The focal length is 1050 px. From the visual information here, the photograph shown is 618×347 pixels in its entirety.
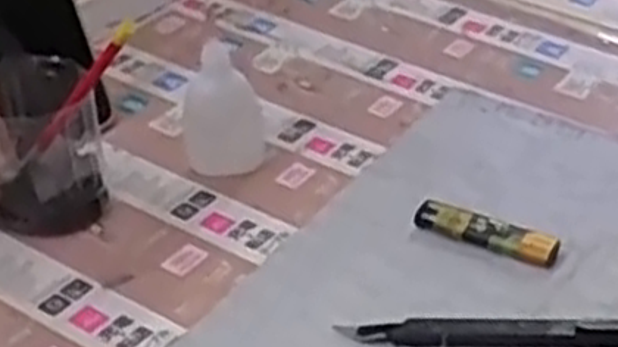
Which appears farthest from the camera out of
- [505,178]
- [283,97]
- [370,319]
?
[283,97]

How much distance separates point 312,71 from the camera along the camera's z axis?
0.720 meters

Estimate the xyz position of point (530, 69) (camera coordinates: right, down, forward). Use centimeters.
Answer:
(15.2, -7.2, 71.3)

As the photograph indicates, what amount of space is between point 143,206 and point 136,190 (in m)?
0.015

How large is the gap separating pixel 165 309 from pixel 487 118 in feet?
0.818

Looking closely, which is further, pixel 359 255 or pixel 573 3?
pixel 573 3

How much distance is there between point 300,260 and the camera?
22.04 inches

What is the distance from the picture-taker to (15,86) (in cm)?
59.1

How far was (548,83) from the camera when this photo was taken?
699 mm

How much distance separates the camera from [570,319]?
49.9 centimetres

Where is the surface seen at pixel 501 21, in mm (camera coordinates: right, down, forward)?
(140, -111, 761)

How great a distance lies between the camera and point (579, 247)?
556 millimetres

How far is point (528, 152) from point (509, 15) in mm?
166

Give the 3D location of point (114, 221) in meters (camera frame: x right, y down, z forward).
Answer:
(-0.108, 0.027, 0.595)

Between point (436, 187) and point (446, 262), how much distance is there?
2.67 inches

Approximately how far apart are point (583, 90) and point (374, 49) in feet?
0.498

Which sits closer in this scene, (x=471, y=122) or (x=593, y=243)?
(x=593, y=243)

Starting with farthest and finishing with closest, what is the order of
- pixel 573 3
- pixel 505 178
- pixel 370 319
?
pixel 573 3 > pixel 505 178 > pixel 370 319

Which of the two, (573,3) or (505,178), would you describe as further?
(573,3)

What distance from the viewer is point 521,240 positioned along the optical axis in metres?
0.549

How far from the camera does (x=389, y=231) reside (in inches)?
22.67

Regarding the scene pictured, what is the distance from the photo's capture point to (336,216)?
1.932 ft

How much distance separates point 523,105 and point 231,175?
0.652 ft
